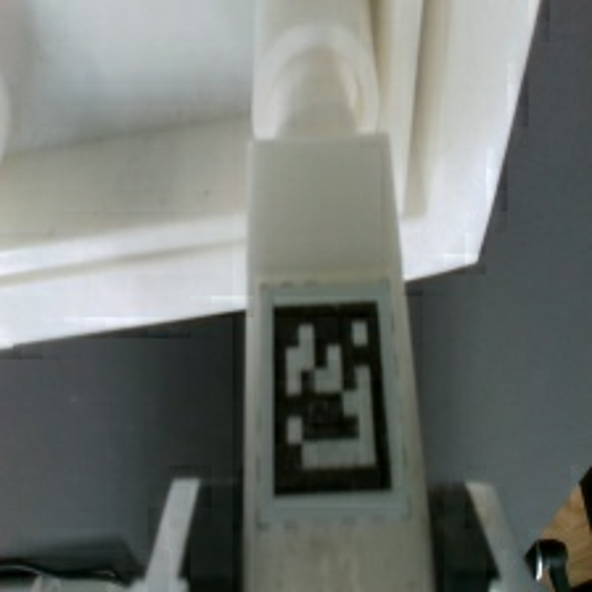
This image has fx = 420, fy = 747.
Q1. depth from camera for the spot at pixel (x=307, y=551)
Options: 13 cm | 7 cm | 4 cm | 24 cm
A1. 7 cm

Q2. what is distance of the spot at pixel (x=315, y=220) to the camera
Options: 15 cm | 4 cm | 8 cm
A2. 8 cm

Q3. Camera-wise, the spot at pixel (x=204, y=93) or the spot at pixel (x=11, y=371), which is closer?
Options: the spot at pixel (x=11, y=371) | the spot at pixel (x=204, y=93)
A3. the spot at pixel (x=204, y=93)

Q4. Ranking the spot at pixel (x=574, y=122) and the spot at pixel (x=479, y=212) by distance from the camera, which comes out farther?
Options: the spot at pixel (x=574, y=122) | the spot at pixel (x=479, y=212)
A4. the spot at pixel (x=574, y=122)

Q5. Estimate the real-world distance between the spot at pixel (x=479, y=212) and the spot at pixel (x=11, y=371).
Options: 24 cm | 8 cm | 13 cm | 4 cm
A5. 24 cm

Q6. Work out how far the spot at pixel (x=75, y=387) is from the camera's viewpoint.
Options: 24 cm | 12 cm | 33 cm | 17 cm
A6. 24 cm

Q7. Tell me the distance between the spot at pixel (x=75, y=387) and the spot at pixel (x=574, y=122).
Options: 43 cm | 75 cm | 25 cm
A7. 25 cm

